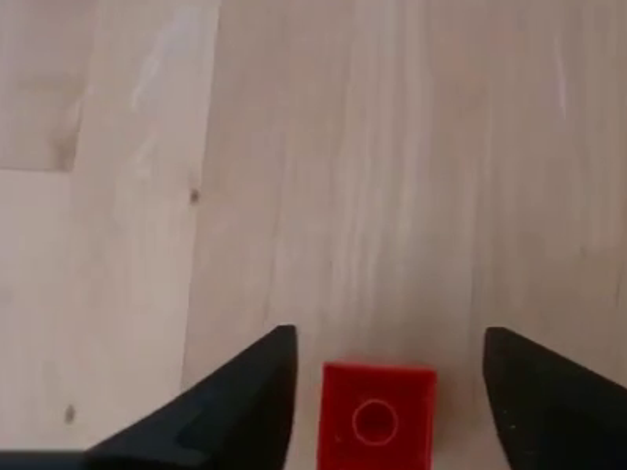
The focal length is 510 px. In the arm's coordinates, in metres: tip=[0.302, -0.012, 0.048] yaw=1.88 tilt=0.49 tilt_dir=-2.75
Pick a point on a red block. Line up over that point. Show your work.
Red block: at (376, 418)
Where the gripper would land: (383, 353)
Gap right in the image ≈ -0.003 m
Gap up in the image ≈ -0.018 m
Image right, in the arm's axes = (cos(yaw), sin(yaw)) = (cos(1.88), sin(1.88)) = (-0.304, 0.953)
Image up, in the arm's axes = (-sin(yaw), cos(yaw)) = (-0.953, -0.304)
Move = gap right · image right + gap up · image up = -0.003 · (-0.304, 0.953) + (-0.018) · (-0.953, -0.304) = (0.018, 0.003) m
Goal = tip + move = (0.302, -0.012) + (0.018, 0.003) = (0.320, -0.009) m
Length of the move = √(0.018² + 0.003²) = 0.018 m
Lined up before moving (within 0.02 m)? 0.018 < 0.02, so yes
